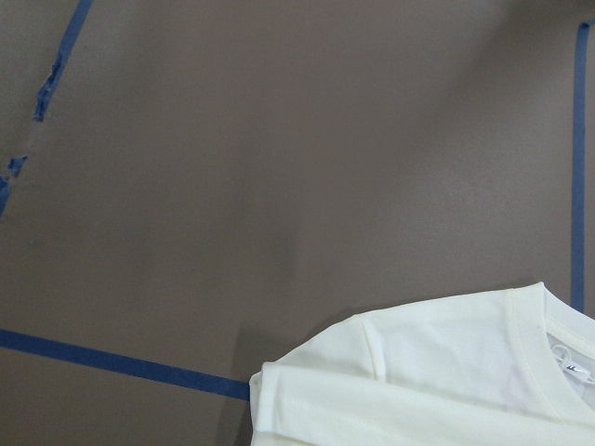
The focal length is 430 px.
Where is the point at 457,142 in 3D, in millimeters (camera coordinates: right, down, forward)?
(120, -62, 324)

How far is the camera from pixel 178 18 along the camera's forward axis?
0.333m

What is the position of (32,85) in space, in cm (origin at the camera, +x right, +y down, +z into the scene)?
(-18.9, -10.0, 30.7)

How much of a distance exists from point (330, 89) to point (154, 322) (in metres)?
0.208

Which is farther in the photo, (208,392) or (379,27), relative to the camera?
(379,27)

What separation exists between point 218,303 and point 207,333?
0.76 inches

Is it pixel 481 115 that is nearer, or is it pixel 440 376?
pixel 440 376

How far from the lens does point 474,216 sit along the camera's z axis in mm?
308

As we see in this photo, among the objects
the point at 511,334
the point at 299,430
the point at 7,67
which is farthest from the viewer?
the point at 7,67

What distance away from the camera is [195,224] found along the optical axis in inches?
11.38

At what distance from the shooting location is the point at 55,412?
250 millimetres

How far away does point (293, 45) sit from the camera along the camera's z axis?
336 mm

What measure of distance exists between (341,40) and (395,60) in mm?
45

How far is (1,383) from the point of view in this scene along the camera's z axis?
252 millimetres

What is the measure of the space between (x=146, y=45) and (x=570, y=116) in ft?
1.092

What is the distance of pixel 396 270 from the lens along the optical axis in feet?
0.958

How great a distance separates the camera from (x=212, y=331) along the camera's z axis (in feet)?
0.888

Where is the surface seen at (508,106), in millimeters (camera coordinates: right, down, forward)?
(164, -93, 338)

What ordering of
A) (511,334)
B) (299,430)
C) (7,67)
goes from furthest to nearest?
(7,67), (511,334), (299,430)

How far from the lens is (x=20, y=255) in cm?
27.4

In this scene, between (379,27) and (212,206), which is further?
(379,27)

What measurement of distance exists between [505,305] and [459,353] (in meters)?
0.047

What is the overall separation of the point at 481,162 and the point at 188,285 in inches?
8.97
